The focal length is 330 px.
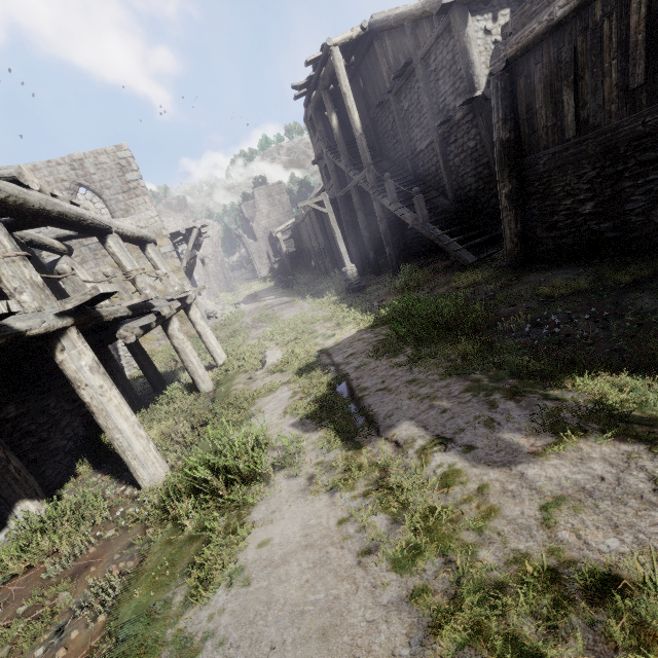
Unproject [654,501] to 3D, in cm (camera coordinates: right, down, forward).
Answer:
(188, 99, 190)

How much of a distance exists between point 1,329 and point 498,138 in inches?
393

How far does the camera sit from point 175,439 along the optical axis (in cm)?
632

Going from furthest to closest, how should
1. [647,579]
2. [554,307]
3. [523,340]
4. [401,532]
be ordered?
[554,307] > [523,340] > [401,532] > [647,579]

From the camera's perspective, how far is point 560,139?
693cm

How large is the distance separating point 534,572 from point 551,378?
7.43ft

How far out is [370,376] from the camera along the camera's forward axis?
210 inches

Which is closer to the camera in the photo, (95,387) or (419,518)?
(419,518)

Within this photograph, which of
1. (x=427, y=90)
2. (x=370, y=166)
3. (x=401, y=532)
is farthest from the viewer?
(x=370, y=166)

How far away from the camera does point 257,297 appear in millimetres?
27391

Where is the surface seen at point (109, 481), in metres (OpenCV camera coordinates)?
(-3.77, 2.62, 5.65)

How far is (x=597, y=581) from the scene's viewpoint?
1.60m

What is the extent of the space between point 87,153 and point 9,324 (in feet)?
63.8

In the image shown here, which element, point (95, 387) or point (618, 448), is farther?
point (95, 387)

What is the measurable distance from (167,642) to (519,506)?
2559 millimetres

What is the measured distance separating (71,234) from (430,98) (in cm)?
1365

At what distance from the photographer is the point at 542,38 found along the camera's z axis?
6.60m

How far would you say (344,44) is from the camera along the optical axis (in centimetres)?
1473

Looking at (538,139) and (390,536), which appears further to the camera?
(538,139)

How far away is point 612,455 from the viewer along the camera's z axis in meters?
2.28

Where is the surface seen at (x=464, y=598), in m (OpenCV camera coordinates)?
(0.74, 1.48, 1.80)

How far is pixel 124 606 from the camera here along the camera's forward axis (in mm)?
2783

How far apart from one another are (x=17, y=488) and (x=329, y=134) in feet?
67.0
